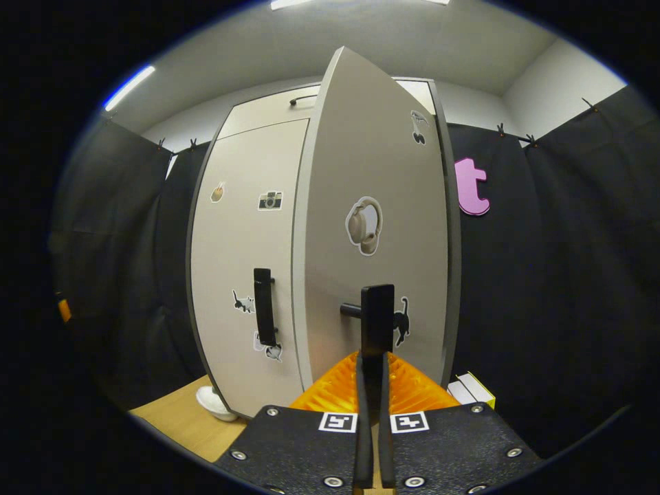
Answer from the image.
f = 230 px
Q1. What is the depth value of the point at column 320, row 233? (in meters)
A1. 0.157 m

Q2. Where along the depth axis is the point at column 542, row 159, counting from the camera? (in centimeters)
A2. 65.6 cm

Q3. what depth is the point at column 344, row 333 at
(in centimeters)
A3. 16.2 cm

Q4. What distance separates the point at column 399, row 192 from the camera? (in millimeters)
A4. 232 mm

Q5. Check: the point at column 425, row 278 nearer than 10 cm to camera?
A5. no

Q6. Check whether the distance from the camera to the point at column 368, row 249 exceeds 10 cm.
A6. yes

